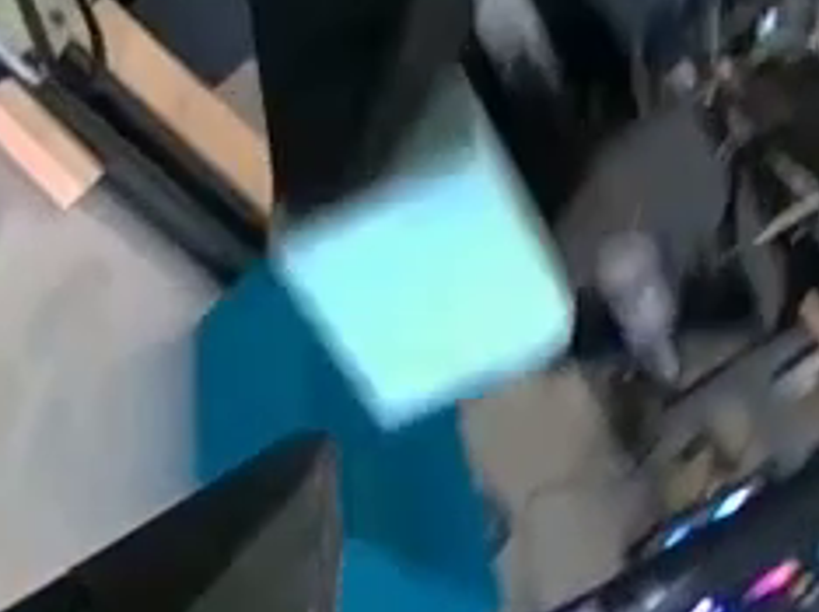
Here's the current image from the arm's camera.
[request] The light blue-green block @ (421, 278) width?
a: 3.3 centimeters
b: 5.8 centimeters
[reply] a
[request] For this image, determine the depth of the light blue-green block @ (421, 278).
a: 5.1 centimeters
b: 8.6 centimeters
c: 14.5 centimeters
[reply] c
